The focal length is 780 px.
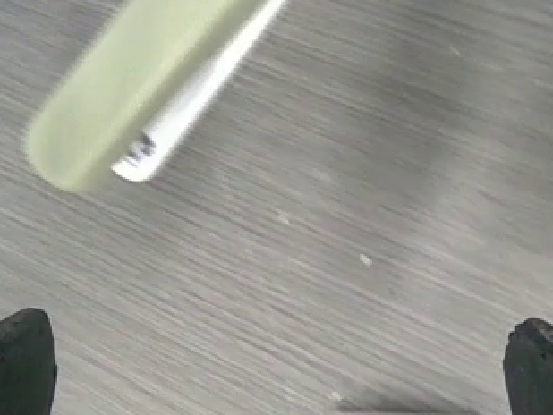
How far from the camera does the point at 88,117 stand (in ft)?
0.83

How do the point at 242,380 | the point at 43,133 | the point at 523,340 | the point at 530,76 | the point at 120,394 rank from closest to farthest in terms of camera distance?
the point at 523,340 → the point at 530,76 → the point at 43,133 → the point at 242,380 → the point at 120,394

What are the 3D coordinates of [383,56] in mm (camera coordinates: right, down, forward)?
(36, -50, 259)

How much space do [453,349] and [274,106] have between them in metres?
0.11

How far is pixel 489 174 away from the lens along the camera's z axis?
25.1 cm

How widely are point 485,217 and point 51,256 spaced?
190mm

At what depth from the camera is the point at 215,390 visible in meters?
0.32

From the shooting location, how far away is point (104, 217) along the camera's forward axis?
324mm

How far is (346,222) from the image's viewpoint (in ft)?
0.91

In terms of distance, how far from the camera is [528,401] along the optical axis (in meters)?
0.13

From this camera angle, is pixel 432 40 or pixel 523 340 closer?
pixel 523 340

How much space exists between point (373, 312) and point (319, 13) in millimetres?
107

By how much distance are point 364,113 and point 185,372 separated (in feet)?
0.44

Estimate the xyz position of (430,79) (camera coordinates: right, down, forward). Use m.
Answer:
(0.050, -0.042, 0.254)

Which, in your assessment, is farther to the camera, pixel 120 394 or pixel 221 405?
pixel 120 394

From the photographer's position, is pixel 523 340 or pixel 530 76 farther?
pixel 530 76

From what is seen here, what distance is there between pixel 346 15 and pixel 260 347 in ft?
0.43

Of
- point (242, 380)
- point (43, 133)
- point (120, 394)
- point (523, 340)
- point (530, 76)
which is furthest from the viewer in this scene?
point (120, 394)

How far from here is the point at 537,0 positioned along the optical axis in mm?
235

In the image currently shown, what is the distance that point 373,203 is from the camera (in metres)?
0.27

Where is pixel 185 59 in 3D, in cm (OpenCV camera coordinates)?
(-2.8, -4.6, 24.6)

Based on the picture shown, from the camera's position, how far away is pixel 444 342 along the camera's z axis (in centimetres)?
26.9

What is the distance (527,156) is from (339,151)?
64 millimetres
